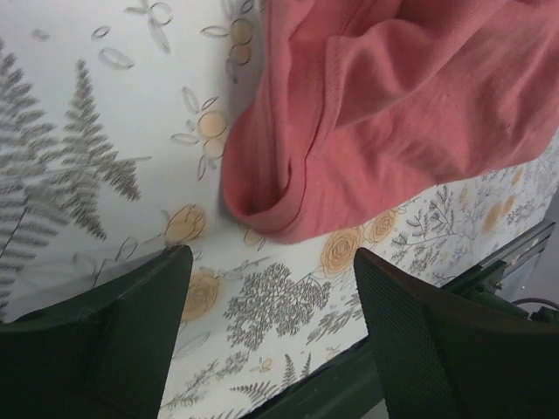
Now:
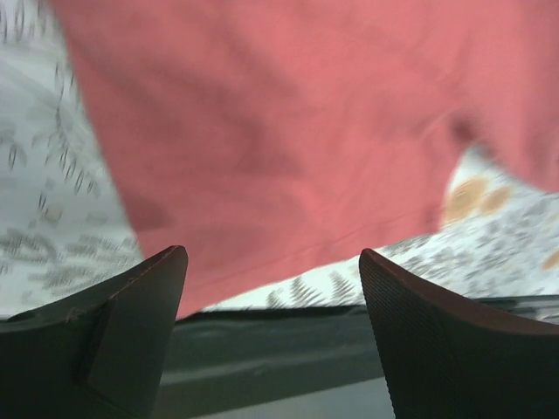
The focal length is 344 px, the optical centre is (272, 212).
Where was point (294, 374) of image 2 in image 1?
out of view
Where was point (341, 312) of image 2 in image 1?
[277, 401]
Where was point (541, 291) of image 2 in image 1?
[498, 244]
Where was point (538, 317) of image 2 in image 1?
[510, 262]
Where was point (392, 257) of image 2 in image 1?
[297, 333]
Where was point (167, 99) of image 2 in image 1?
out of view
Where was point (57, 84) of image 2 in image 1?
out of view
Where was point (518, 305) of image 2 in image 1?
[485, 266]
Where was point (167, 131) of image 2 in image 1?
out of view
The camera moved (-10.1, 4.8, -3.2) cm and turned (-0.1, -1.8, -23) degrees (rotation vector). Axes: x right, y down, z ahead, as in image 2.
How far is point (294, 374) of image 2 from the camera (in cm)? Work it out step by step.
Same point in image 1: out of view, so can't triangulate
Depth by eye ≈ 31.7 cm
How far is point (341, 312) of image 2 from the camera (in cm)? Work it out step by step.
Same point in image 1: (277, 401)
Lens distortion: small
Corrected for the turn = (277, 401) rotated by (0.1, 1.8, 23) degrees = (214, 389)
Shift in x = 214 - 341 = -127 px
Pixels from centre = 214 - 272 = -58 px
Depth = (focal length · move right - pixels from centre · move ahead) / shift = (344 · (-10.1) - (-58) · (-3.2)) / (-127) = (-3474.4 - 185.6) / (-127) = -3660 / (-127) = 28.8 cm
